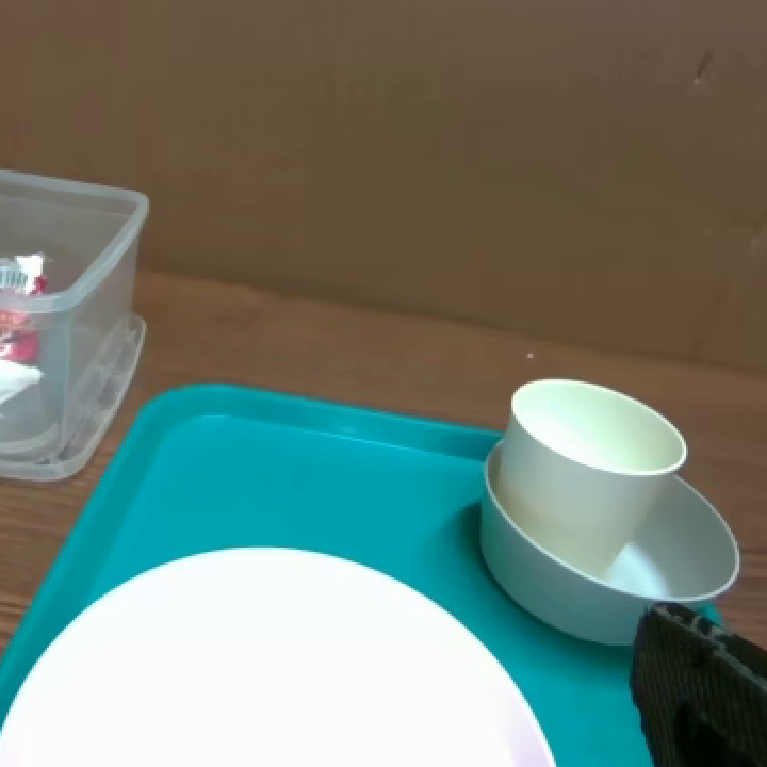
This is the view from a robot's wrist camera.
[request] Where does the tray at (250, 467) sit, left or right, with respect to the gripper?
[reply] Looks like left.
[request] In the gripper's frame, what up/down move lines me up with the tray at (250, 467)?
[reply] Move the gripper 14.1 centimeters down.
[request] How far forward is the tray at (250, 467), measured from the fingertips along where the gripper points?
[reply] Something like 26.0 centimeters.
